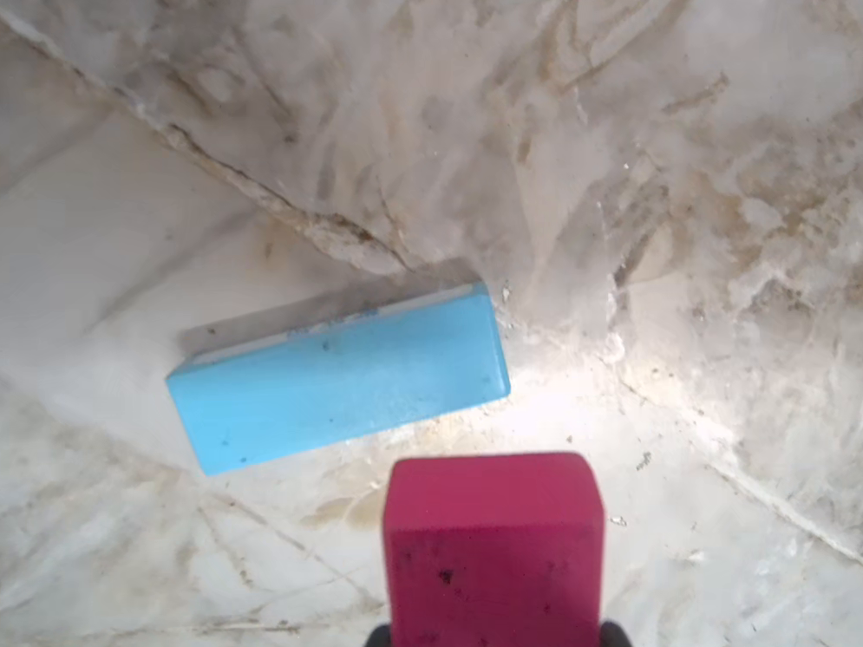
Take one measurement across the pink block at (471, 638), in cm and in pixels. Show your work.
Real span ≈ 2.8 cm
Edges: (393, 638), (598, 638)
Apparent span = 598 - 393 = 205 px
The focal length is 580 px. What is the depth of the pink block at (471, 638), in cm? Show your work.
Distance from the camera = focal length × real span / apparent span = 580 × 2.8 / 205 = 7.9 cm
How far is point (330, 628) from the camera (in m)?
0.192
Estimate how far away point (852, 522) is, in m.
0.197
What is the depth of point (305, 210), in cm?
15.4
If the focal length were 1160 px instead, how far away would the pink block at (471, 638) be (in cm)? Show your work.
Distance from the camera = focal length × real span / apparent span = 1160 × 2.8 / 205 = 15.8 cm
